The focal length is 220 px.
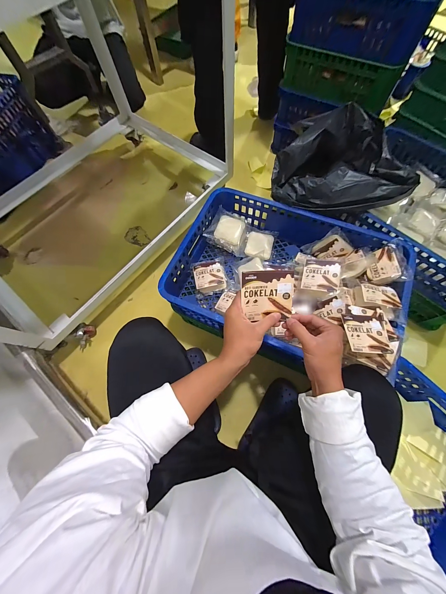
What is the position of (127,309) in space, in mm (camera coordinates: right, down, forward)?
(-381, 50, 874)

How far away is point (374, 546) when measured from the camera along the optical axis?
0.251 metres

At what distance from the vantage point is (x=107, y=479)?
0.723 feet

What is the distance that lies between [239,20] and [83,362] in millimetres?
2074

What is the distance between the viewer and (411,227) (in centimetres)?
71.5

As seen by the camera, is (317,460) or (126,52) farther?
(126,52)

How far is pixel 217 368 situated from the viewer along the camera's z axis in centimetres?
33.8

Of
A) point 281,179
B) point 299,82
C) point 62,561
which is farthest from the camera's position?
point 299,82

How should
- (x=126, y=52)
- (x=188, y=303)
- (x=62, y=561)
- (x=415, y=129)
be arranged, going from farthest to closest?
1. (x=126, y=52)
2. (x=415, y=129)
3. (x=188, y=303)
4. (x=62, y=561)

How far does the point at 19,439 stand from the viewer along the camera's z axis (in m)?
0.555

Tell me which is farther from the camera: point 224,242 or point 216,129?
point 216,129

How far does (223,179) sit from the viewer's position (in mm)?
908

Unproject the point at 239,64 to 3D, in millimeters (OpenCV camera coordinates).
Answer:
(115, -1576, 1481)

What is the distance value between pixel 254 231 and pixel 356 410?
61.4cm

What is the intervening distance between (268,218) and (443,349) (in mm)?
738

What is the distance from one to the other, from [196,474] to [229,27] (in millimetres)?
1025

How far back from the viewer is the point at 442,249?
68.1 centimetres

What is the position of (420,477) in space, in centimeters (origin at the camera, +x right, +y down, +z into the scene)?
(55.0, 50.6, 61.0)

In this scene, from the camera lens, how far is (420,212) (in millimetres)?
714

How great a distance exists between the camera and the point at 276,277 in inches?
14.38

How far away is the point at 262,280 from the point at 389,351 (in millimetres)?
339

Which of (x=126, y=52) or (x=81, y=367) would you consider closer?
(x=81, y=367)

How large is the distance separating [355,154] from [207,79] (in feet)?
2.205
